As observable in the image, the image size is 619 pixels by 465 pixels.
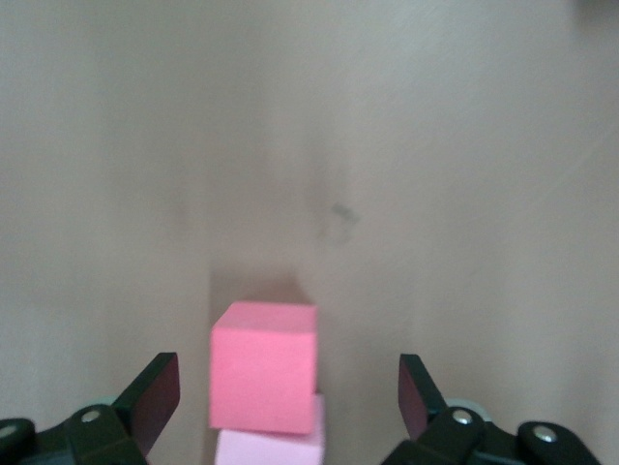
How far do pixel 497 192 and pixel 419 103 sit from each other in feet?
0.267

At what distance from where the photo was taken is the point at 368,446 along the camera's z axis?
275 mm

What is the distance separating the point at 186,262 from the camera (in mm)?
266

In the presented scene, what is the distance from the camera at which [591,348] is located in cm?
26.5

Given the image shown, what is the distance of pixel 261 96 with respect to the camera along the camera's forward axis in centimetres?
25.5

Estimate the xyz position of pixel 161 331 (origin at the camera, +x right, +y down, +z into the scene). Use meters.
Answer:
(-0.110, 0.069, 0.270)

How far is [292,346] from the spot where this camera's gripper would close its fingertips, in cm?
3.5

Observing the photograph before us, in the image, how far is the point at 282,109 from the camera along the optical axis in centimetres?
25.6

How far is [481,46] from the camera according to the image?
0.817 feet

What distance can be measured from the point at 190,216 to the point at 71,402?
0.547 feet

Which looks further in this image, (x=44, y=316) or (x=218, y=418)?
(x=44, y=316)

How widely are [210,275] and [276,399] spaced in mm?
104

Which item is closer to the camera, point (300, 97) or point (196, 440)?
point (300, 97)

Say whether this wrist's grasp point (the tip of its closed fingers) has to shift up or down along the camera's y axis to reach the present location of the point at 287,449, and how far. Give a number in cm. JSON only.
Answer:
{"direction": "down", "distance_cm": 5.2}

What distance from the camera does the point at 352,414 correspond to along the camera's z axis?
273 millimetres

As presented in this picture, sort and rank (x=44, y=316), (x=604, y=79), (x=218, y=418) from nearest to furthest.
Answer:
(x=218, y=418) < (x=604, y=79) < (x=44, y=316)

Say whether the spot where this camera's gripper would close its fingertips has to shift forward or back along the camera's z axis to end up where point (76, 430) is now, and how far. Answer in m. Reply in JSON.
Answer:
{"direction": "back", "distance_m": 0.066}

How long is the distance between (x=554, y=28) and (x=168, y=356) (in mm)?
302

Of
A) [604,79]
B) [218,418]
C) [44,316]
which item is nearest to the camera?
[218,418]

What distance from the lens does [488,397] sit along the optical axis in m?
0.269

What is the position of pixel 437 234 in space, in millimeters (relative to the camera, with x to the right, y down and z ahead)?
(87, -1, 260)

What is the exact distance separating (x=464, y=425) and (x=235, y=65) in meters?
0.246

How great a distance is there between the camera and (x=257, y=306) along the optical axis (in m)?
0.253

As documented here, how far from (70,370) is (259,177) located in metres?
0.200

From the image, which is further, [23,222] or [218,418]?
[23,222]

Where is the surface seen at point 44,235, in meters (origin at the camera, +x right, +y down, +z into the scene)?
(-0.192, -0.001, 0.267)

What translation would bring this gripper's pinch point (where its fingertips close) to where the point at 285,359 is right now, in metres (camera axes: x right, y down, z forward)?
(-0.004, 0.003, 0.034)
